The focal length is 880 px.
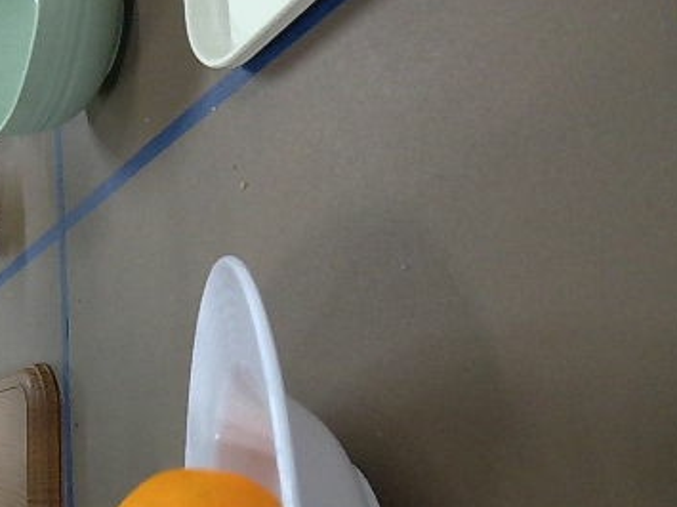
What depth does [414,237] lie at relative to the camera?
27.2 cm

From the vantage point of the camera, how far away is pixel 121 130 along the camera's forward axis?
46.0cm

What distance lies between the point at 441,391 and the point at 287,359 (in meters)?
0.08

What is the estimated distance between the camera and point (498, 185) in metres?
0.25

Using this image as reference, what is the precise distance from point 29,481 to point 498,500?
358mm

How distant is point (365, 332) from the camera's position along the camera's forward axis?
28.6cm

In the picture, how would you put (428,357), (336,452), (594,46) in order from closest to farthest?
(336,452) → (594,46) → (428,357)

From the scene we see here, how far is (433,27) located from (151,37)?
8.11 inches

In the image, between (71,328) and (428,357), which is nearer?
(428,357)

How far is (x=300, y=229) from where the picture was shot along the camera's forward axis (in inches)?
12.64

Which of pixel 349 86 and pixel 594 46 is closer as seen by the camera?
pixel 594 46

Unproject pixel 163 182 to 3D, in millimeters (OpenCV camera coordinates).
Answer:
(-83, -34, 416)

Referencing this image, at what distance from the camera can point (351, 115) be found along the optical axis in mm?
302

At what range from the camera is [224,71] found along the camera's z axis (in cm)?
37.6

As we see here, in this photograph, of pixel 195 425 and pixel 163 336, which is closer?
pixel 195 425

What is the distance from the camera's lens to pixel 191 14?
37.2 centimetres

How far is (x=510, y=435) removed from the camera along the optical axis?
0.23 metres

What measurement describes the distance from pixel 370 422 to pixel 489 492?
0.05 m

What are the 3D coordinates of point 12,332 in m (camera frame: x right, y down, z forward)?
(-0.227, 0.054, 0.591)

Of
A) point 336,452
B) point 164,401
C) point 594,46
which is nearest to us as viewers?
point 336,452

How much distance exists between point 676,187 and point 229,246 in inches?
7.64

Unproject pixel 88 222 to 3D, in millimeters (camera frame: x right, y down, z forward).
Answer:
(-141, -18, 489)

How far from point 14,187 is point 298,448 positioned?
484 mm
